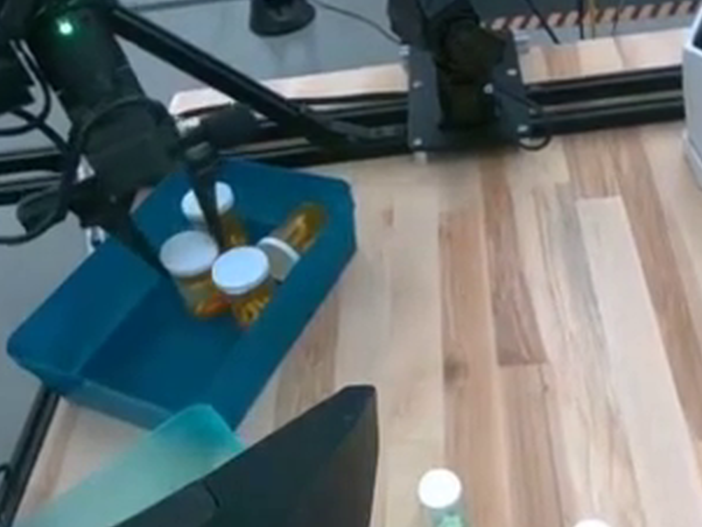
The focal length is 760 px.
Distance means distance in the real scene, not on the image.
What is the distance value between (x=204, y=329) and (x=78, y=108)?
21.7cm

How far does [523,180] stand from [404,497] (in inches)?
14.07

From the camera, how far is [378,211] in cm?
76.7

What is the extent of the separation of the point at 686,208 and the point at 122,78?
0.49 meters

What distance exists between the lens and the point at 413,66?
89.5 centimetres

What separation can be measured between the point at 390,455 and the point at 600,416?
159 millimetres

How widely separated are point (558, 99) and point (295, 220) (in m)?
0.33

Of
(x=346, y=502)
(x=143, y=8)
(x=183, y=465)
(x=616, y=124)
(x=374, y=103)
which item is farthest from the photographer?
(x=143, y=8)

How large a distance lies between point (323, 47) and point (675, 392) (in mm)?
2328

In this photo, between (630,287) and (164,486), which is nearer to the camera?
(164,486)

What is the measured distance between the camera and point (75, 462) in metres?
0.63

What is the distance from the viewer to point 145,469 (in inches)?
21.92

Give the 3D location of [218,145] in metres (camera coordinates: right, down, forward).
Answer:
(-0.102, -0.093, 0.624)

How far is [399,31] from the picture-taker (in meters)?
0.71

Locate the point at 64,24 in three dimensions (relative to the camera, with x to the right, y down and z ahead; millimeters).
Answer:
(-194, -165, 562)

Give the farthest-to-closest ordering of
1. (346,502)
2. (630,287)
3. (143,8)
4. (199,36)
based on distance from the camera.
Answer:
(143,8) → (199,36) → (630,287) → (346,502)

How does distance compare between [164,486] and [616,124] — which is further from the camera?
[616,124]

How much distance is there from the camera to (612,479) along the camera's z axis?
504 millimetres

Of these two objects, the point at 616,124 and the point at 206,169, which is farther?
the point at 616,124

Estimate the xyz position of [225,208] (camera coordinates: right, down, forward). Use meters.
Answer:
(-0.109, -0.049, 0.708)

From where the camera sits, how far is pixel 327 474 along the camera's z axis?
3.38 inches

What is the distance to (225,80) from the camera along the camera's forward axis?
785 millimetres

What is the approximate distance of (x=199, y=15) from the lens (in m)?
3.04
